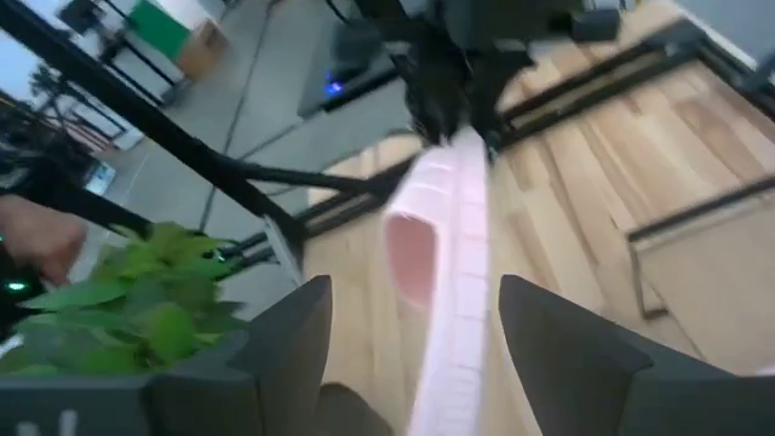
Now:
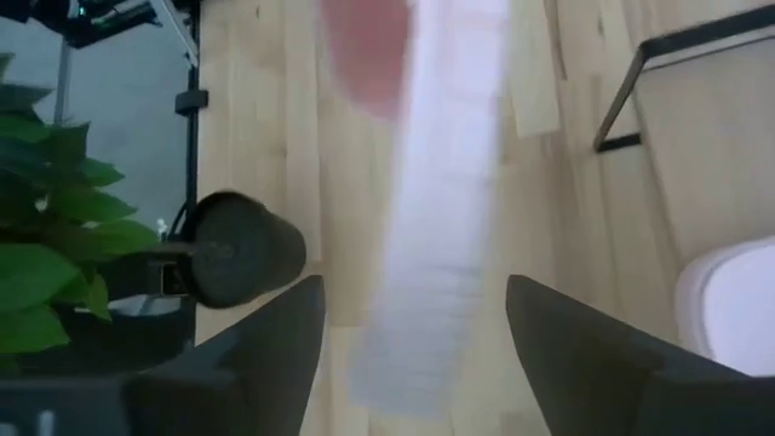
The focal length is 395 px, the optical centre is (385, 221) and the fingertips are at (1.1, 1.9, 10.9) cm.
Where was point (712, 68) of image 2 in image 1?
[695, 245]
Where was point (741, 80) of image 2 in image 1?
[716, 252]
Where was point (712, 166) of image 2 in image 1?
[724, 317]
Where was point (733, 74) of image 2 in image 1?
[708, 248]
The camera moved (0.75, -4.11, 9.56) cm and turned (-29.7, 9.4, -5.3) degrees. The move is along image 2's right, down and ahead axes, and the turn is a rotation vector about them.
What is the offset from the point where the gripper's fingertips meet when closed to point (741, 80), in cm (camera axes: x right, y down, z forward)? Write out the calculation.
Match in image 1: (716, 252)
Lens distortion: small
Corrected for the turn = (716, 252) rotated by (29.7, -9.4, 5.3) degrees = (643, 72)
Shift in x = 643 − 741 = -98 px
Pixels from centre = 643 − 385 = 258 px
Depth = (focal length × move right − pixels from centre × move ahead) ÷ shift = (395 × 0.75 − 258 × 9.56) ÷ (-98) = (296.25 − 2466.48) ÷ (-98) = -2170.23 ÷ (-98) = 22.1 cm
Right of the camera ≈ 20.2 cm
Down from the camera ≈ -8.0 cm
Offset = (right, down, depth) − fingertips = (20.2, -8.0, 22.1) − (1.1, 1.9, 10.9) = (19.1, -9.9, 11.2) cm
Would closing now pinch that exact spot? no
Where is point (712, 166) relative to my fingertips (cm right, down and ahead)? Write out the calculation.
Match in image 1: (724, 317)
Lens distortion: small
Corrected for the turn = (724, 317) rotated by (29.7, -9.4, 5.3) degrees = (623, 133)
Shift in x = 623 − 712 = -89 px
Pixels from centre = 623 − 385 = 238 px
Depth = (focal length × move right − pixels from centre × move ahead) ÷ shift = (395 × 0.75 − 238 × 9.56) ÷ (-89) = (296.25 − 2275.28) ÷ (-89) = -1979.03 ÷ (-89) = 22.2 cm
Right of the camera ≈ 18.7 cm
Down from the camera ≈ -3.1 cm
Offset = (right, down, depth) − fingertips = (18.7, -3.1, 22.2) − (1.1, 1.9, 10.9) = (17.6, -5.0, 11.3) cm
Would closing now pinch that exact spot? no
